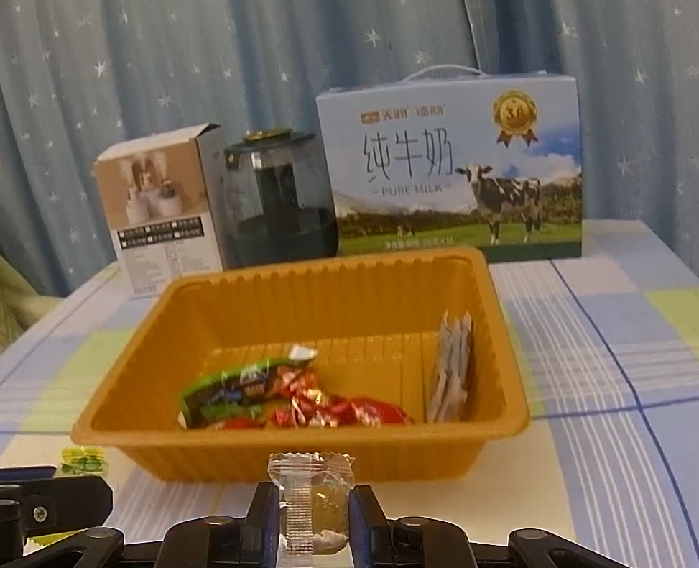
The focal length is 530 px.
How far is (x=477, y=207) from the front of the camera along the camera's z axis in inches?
22.40

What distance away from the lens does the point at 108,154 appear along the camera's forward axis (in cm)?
58.5

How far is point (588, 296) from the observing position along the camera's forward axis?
492 mm

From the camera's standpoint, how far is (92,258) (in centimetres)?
124.6

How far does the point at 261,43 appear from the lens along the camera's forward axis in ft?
2.730

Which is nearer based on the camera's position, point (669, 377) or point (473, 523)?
point (473, 523)

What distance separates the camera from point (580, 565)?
0.074m

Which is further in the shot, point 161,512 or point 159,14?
point 159,14

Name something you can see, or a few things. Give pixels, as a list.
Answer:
- tray (286, 443)
- clear-wrapped candy (313, 505)

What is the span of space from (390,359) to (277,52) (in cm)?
60.5

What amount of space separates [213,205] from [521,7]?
52.8 centimetres

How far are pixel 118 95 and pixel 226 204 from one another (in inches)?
22.88

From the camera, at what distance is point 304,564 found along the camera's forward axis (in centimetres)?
11.9

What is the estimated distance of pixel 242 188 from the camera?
1.880 ft

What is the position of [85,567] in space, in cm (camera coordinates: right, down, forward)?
(-4.1, 4.3, 6.8)

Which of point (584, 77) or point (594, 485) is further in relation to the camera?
point (584, 77)

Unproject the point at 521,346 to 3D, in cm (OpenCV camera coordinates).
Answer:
(14.5, 4.9, 43.3)

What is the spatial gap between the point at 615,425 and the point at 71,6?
3.858 feet
